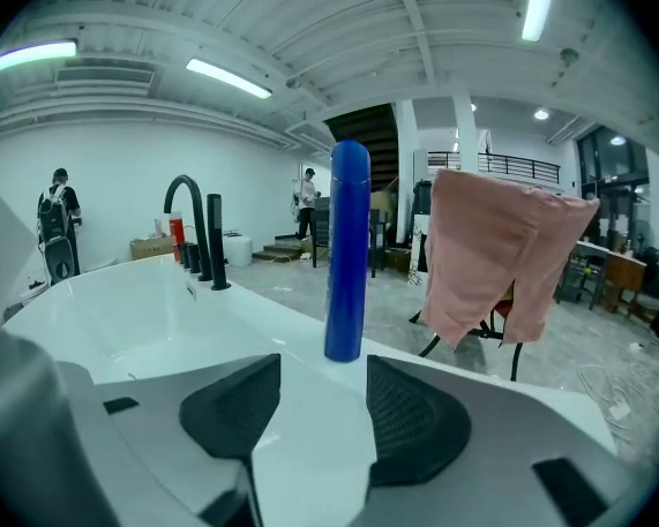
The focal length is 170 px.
Operator: how far apart the spot at (299, 270) and the bottle @ (346, 253)
[feet] Answer in a sentence.
Robot: The spot at (299, 270) and the bottle @ (346, 253) are 8 feet apart.
Operator: Judge whether the bottle @ (346, 253) lies more than 0.96 feet away from the camera. Yes or no?
Robot: no
Operator: How far does the spot at (209, 147) sit from the spot at (417, 202) (feet)? Answer in a sentence.
Robot: The straight-line distance between the spot at (417, 202) and the spot at (209, 147) is 12 feet.
Operator: Distance of the spot at (257, 202) relative to the spot at (357, 305) (feet)? Answer in a sentence.
Robot: The actual distance between the spot at (357, 305) and the spot at (257, 202) is close to 13 feet.
Operator: How far away does the spot at (212, 177) sit from the point where this was shot (feet)? Answer in a sentence.
Robot: The distance between the camera and the spot at (212, 177) comes out to 9 feet.
Operator: For the spot at (257, 202) and the spot at (417, 202), whose distance to the camera is larger? Answer in a sentence.
Robot: In this photo, of the spot at (257, 202) and the spot at (417, 202), the more distant one is the spot at (257, 202).
Operator: Report the depth value at the spot at (299, 270). [feet] Answer in a sentence.
Robot: Looking through the camera, the spot at (299, 270) is about 9 feet away.
Operator: At what distance from the camera does the spot at (209, 147) appear (feet)? Answer in a sentence.
Robot: The spot at (209, 147) lies at roughly 8 feet from the camera.
